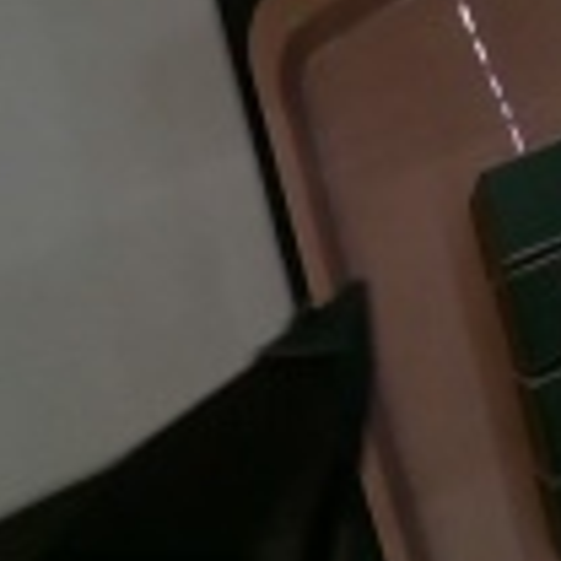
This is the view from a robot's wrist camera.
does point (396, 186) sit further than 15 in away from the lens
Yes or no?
no

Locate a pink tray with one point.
(412, 121)

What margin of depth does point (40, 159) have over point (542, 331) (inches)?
2.0 in

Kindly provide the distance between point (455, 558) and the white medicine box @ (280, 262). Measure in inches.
not in view

